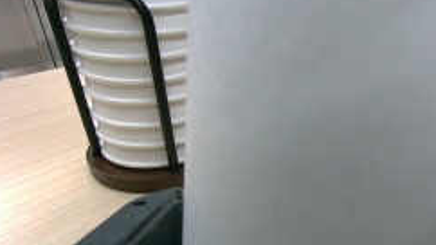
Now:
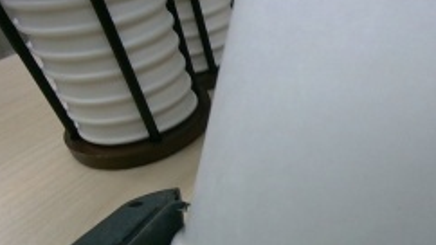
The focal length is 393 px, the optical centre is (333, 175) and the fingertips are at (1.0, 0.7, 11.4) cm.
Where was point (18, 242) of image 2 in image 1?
out of view
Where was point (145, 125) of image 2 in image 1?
[166, 154]
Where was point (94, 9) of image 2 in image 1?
[146, 43]
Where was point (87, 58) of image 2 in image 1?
[128, 85]
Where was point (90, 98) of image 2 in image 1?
[122, 121]
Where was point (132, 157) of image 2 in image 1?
[147, 182]
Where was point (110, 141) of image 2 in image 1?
[130, 164]
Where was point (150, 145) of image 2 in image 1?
[167, 173]
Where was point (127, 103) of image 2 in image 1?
[154, 131]
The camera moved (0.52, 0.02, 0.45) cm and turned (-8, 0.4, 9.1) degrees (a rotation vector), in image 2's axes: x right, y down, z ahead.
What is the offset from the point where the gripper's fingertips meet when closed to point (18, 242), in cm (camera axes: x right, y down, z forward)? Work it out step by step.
In image 1: out of view, so can't triangulate
Depth ≈ 22.3 cm
Right of the camera ≈ -18.1 cm
Down from the camera ≈ 3.9 cm
Offset = (right, down, depth) - fingertips = (-18.1, 3.9, 22.3) - (1.0, 0.7, 11.4) = (-19.1, 3.2, 10.9) cm
Between the fingers? no
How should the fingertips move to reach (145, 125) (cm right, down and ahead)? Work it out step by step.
In image 1: (166, 154)
Lens distortion: small, but there's too little parallax to triangulate reliably
Depth ≈ 25.8 cm
Right of the camera ≈ -12.5 cm
Down from the camera ≈ -3.3 cm
Offset = (right, down, depth) - fingertips = (-12.5, -3.3, 25.8) - (1.0, 0.7, 11.4) = (-13.5, -4.0, 14.4) cm
Between the fingers? no
